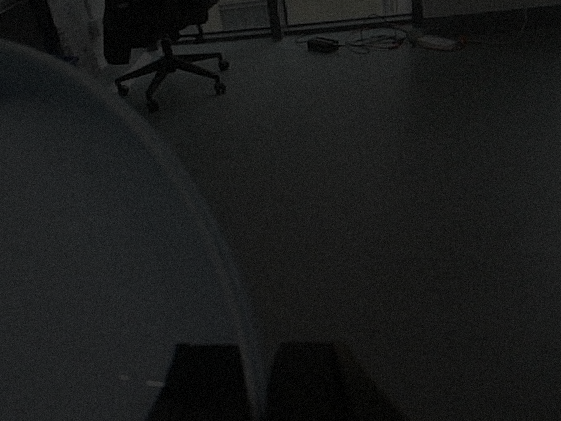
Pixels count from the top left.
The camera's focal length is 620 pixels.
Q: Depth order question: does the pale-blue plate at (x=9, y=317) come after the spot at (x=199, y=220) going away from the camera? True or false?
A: true
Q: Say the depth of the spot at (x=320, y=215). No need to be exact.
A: 2.1 meters
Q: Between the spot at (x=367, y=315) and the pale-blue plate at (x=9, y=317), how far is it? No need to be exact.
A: 1.5 meters
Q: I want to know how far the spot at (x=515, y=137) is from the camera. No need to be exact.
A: 2.3 meters
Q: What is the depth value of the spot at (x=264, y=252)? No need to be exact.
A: 1.9 meters
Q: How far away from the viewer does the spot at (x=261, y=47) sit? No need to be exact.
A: 3.8 meters
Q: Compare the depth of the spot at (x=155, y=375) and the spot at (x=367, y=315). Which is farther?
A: the spot at (x=367, y=315)
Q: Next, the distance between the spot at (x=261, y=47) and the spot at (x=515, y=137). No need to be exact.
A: 1.9 meters
